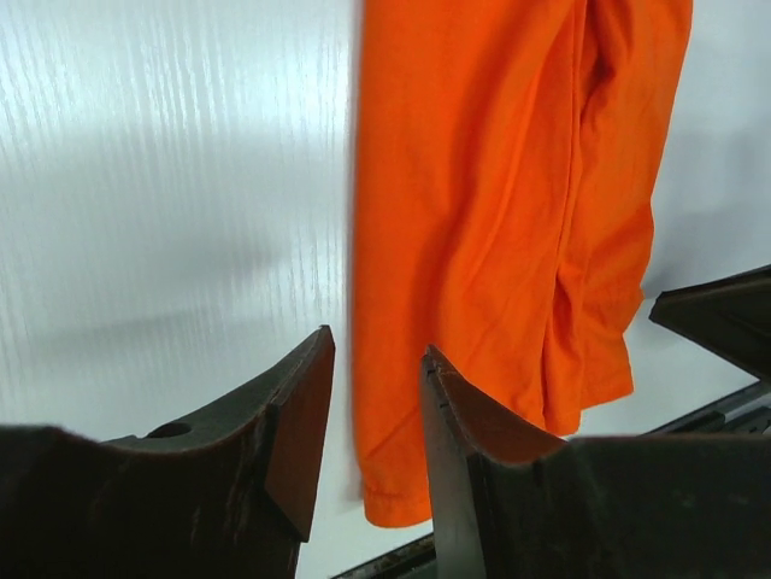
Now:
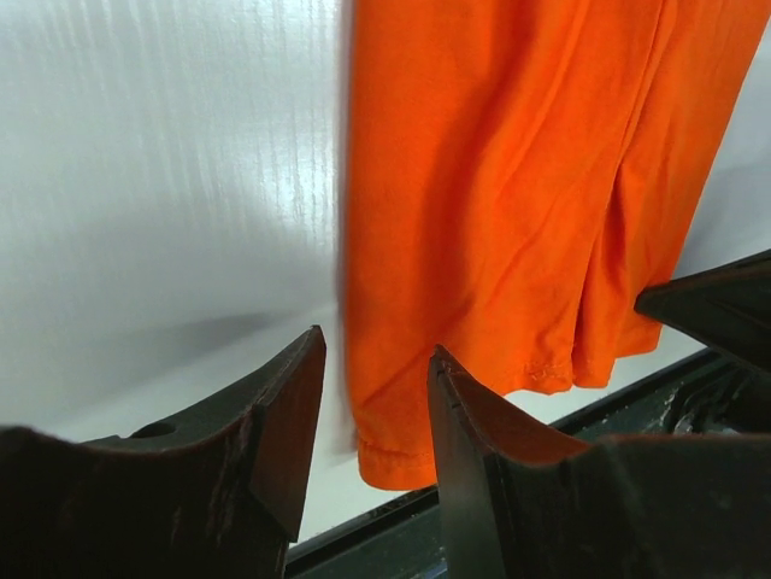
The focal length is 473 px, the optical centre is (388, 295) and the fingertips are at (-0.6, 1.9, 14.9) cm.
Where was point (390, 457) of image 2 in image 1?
[391, 499]
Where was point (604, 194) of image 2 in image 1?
[549, 289]
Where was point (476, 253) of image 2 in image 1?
[450, 335]
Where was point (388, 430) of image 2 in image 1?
[389, 476]
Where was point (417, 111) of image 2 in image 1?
[399, 241]
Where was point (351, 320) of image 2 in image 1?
[357, 391]
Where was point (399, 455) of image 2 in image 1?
[398, 496]
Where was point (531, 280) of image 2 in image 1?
[498, 354]
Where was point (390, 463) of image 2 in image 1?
[391, 504]
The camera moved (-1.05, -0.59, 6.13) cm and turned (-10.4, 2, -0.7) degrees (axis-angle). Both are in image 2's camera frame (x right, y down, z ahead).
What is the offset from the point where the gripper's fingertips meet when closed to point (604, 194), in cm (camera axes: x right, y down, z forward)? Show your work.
Match in image 1: (549, 289)
Lens distortion: small
Without the rotation = (549, 289) rotated by (10.4, -2, 0.7) degrees = (534, 204)
Disparity in x = 534 - 604 = -70 px
Pixels from centre = 534 - 388 = 146 px
Depth = (focal length * move right - pixels from centre * move ahead) / disparity = (473 * (-1.05) - 146 * 6.13) / (-70) = (-496.65 - 894.98) / (-70) = -1391.63 / (-70) = 19.9 cm
Right of the camera = (x - centre x) * depth / focal length = (604 - 388) * 19.9 / 473 = 9.1 cm
Down from the camera = (y - centre y) * depth / focal length = (194 - 295) * 19.9 / 473 = -4.2 cm
Offset = (right, down, depth) - fingertips = (9.1, -4.2, 19.9) - (-0.6, 1.9, 14.9) = (9.7, -6.1, 5.0) cm
Is that point where the fingertips would close? no
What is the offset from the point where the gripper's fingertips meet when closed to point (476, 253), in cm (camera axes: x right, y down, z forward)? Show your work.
Match in image 1: (450, 335)
Lens distortion: small
Without the rotation = (450, 335) rotated by (10.4, -2, 0.7) degrees = (433, 250)
Disparity in x = 433 - 476 = -43 px
Pixels from centre = 433 - 388 = 45 px
Depth = (focal length * move right - pixels from centre * move ahead) / disparity = (473 * (-1.05) - 45 * 6.13) / (-43) = (-496.65 - 275.85) / (-43) = -772.5 / (-43) = 18.0 cm
Right of the camera = (x - centre x) * depth / focal length = (476 - 388) * 18.0 / 473 = 3.3 cm
Down from the camera = (y - centre y) * depth / focal length = (253 - 295) * 18.0 / 473 = -1.6 cm
Offset = (right, down, depth) - fingertips = (3.3, -1.6, 18.0) - (-0.6, 1.9, 14.9) = (3.9, -3.5, 3.1) cm
Is that point where the fingertips would close? no
